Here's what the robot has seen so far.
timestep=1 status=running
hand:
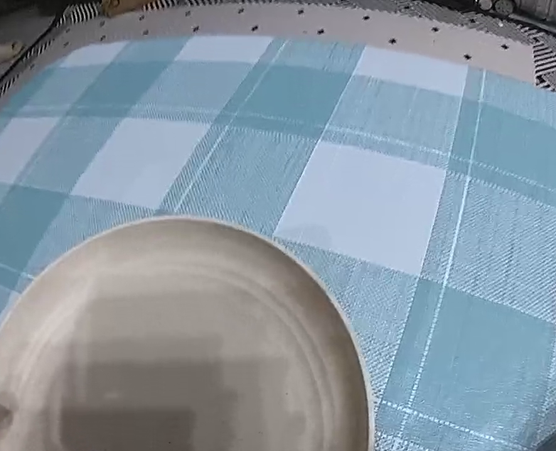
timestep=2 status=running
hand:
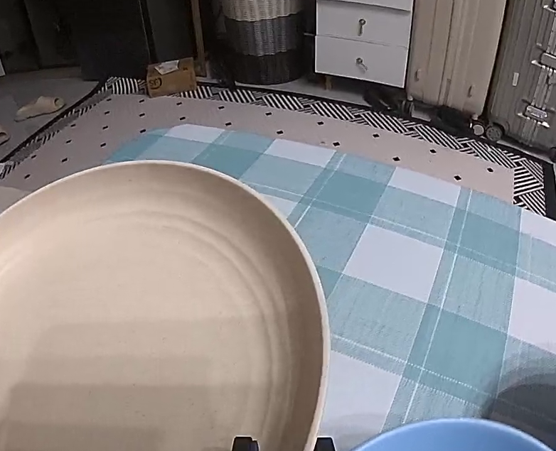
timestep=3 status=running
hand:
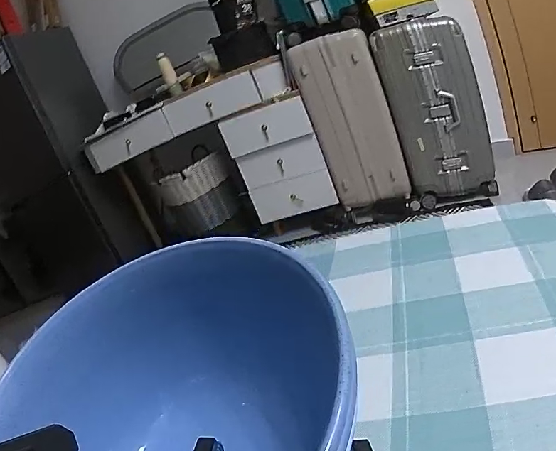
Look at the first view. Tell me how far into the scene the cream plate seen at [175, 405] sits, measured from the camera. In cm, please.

~19.1 centimeters

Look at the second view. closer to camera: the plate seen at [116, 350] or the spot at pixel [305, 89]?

the plate seen at [116, 350]

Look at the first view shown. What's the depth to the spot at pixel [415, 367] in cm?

~18.6 centimeters

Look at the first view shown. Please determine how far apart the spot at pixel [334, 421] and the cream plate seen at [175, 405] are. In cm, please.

~7.7 centimeters

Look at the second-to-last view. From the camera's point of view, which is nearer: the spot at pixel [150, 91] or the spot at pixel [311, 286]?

the spot at pixel [311, 286]

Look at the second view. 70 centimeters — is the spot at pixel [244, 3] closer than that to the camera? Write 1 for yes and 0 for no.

0

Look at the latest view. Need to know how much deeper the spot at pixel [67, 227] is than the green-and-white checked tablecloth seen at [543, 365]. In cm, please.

~194.6 centimeters

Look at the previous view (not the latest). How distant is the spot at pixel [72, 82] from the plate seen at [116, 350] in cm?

~260.4 centimeters

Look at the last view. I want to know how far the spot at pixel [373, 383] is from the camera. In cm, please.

~37.6 centimeters

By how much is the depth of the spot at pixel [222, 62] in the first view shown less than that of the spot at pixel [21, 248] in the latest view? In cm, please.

215.5 centimeters

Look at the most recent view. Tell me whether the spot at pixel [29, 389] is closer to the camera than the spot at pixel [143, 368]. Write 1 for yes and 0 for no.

1

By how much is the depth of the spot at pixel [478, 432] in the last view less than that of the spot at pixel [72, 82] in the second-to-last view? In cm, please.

201.4 centimeters

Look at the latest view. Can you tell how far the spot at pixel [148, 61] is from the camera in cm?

~228.9 centimeters

